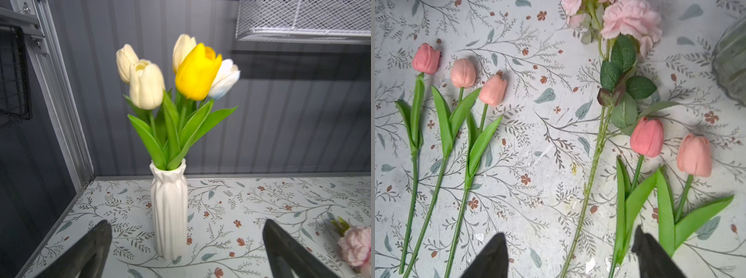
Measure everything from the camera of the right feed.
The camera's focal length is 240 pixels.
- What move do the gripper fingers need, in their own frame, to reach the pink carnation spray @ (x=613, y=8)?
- right: 43 millimeters; up: 66 millimeters; forward: 246 millimeters
